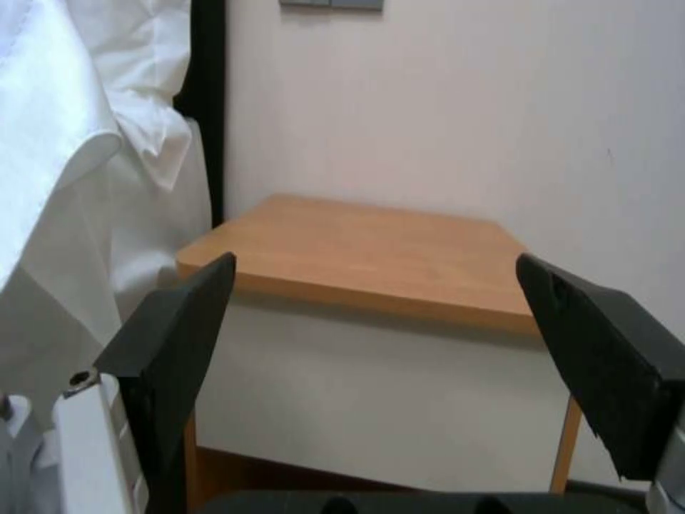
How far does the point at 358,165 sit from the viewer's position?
2.014 ft

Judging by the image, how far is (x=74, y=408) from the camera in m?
0.067

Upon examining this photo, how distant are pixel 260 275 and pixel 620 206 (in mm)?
611

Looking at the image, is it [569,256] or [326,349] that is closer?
[326,349]

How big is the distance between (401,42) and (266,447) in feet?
1.612

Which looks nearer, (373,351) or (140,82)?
(373,351)

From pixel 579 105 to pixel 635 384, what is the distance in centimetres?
61.4

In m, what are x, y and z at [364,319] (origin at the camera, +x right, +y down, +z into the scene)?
(0.019, 0.042, 0.312)

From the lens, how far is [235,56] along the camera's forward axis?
599 millimetres

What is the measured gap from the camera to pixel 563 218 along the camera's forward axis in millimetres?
597

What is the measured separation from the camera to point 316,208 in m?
0.550

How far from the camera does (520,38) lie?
55.0 centimetres

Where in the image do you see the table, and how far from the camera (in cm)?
(372,250), 39.0 cm

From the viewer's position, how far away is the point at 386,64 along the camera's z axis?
57.8 cm

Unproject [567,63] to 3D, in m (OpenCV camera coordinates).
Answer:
(0.355, -0.228, 0.550)

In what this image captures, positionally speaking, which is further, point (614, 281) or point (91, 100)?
point (614, 281)

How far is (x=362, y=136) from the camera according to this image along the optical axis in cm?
60.4

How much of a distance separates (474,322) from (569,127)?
435 millimetres
